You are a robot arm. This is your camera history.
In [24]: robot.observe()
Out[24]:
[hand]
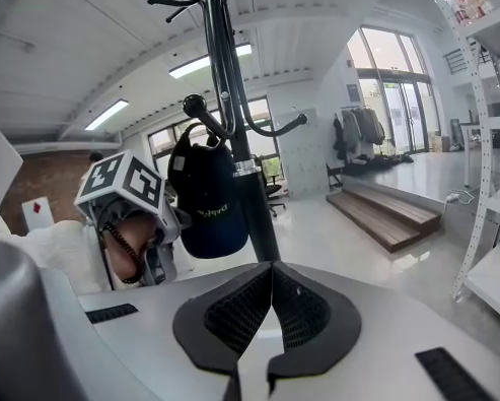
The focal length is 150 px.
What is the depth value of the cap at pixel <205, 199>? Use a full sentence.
The estimated depth of the cap at pixel <205, 199> from the camera is 0.32 m.
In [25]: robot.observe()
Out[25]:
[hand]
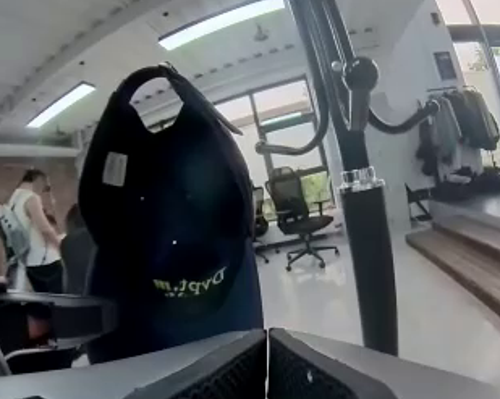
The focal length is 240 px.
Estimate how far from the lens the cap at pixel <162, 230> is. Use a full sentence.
From the lens, the cap at pixel <162, 230> is about 0.20 m away.
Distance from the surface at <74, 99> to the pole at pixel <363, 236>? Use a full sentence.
The distance of the pole at pixel <363, 236> from the surface at <74, 99> is about 3.26 m.
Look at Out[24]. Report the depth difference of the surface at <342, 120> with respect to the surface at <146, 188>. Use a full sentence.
How much farther the surface at <342, 120> is than the surface at <146, 188> from the camera: 2.44 m.
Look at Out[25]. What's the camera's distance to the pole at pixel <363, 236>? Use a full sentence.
Along the camera's viewing axis, the pole at pixel <363, 236> is 0.24 m out.
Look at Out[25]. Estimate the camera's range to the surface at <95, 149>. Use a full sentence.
The range from the camera to the surface at <95, 149> is 0.19 m.
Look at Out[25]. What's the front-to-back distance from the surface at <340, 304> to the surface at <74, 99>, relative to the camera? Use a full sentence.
Depth-wise, the surface at <74, 99> exceeds the surface at <340, 304> by 0.77 m.
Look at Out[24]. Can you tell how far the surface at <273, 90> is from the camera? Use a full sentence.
From where the picture was taken, the surface at <273, 90> is about 2.84 m away.
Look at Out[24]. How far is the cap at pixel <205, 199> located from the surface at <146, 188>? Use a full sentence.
Measured in 3D, the distance from the cap at pixel <205, 199> to the surface at <146, 188> is 0.16 m.
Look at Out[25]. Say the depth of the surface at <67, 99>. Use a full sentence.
The distance from the camera to the surface at <67, 99> is 2.34 m.
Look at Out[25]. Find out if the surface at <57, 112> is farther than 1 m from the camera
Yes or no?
Yes.
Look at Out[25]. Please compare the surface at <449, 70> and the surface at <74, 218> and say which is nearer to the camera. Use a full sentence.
In the depth comparison of the surface at <449, 70> and the surface at <74, 218>, the closer one is the surface at <74, 218>.
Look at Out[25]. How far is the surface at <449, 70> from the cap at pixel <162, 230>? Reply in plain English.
Straight-line distance, the surface at <449, 70> to the cap at pixel <162, 230>: 4.22 m.
